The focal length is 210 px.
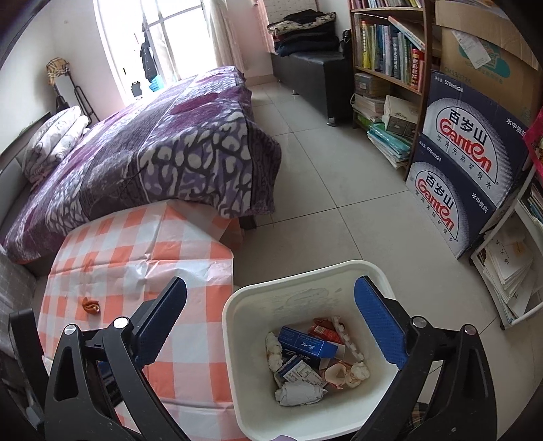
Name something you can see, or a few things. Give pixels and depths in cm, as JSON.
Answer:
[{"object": "blue carton", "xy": [305, 344], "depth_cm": 37.6}]

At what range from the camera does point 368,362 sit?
0.997ft

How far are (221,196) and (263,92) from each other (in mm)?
1687

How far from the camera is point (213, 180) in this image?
1.414ft

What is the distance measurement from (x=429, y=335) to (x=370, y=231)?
23.49 inches

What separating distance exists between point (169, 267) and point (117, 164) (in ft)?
1.156

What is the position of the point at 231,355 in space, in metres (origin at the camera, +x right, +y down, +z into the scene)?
(-0.049, 0.162, 0.214)

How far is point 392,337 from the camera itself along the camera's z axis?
0.213 feet

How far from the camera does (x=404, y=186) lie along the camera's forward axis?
69.0 cm

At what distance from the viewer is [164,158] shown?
0.423m

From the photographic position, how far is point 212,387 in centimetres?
18.6

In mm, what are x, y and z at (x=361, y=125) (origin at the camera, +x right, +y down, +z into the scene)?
(466, -495, 929)

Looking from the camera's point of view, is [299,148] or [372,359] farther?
[299,148]

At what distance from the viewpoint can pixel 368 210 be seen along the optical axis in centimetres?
65.0

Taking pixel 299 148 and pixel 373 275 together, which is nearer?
pixel 373 275

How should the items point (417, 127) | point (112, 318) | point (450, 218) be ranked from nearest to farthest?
point (112, 318) < point (450, 218) < point (417, 127)

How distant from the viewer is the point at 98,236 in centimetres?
38.3

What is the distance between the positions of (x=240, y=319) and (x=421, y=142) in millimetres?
713
